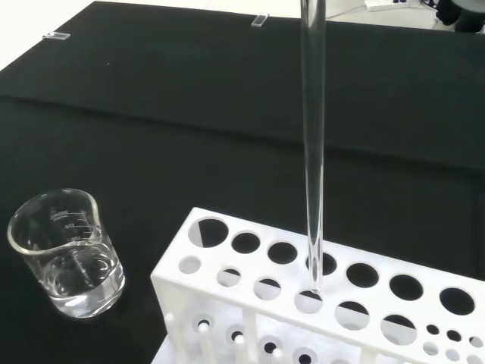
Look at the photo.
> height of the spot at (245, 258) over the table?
0.088m
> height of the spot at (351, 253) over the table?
0.088m
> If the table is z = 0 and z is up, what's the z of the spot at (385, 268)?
0.087m
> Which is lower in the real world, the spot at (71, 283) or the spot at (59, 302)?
the spot at (59, 302)
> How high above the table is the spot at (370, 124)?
0.000m
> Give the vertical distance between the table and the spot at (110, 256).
0.044m
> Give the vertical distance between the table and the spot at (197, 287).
0.089m
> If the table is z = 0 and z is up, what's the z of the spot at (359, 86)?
0.000m
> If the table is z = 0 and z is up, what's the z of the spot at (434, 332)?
0.080m
